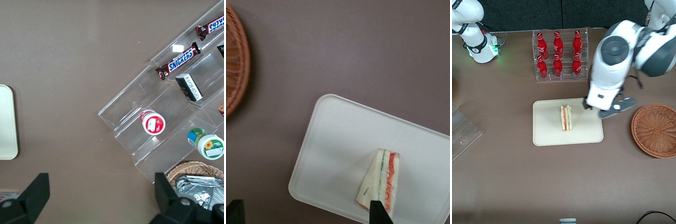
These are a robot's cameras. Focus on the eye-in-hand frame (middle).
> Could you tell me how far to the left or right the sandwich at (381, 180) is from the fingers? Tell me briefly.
5.2 inches right, roughly.
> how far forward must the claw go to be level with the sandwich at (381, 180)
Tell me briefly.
Approximately 10.7 inches.
